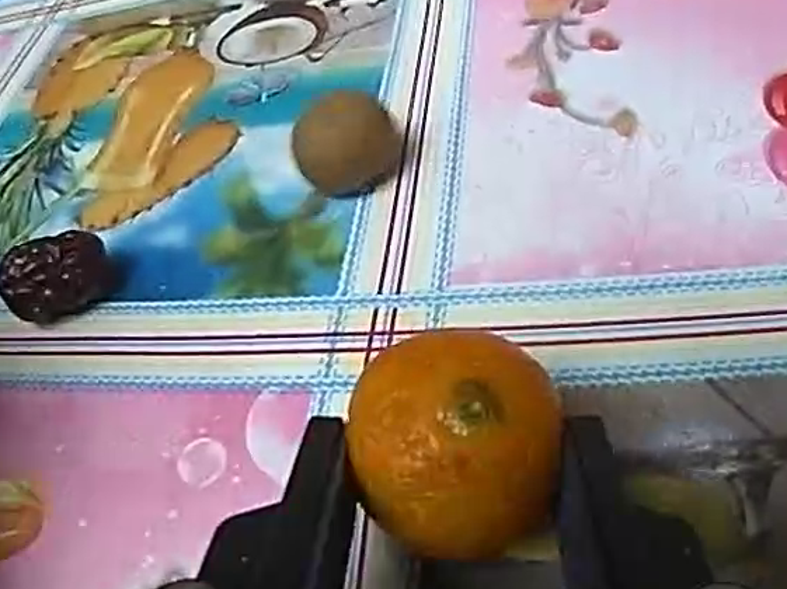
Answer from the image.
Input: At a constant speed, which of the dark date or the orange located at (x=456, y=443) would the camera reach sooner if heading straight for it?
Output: The orange
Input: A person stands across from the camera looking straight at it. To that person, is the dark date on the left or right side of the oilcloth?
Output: Right
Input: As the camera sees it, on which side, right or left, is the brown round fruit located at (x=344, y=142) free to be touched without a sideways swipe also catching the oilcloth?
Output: Left
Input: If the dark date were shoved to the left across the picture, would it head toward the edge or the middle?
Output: The edge
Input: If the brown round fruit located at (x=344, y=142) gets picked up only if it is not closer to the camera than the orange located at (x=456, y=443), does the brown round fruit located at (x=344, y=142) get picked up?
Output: Yes
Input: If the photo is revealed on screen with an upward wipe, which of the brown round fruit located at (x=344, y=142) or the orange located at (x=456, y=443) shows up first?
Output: The orange
